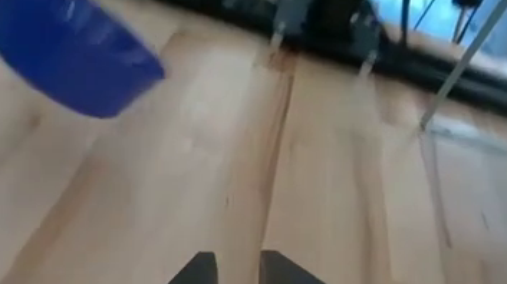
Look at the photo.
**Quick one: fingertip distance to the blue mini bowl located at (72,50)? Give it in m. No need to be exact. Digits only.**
0.18

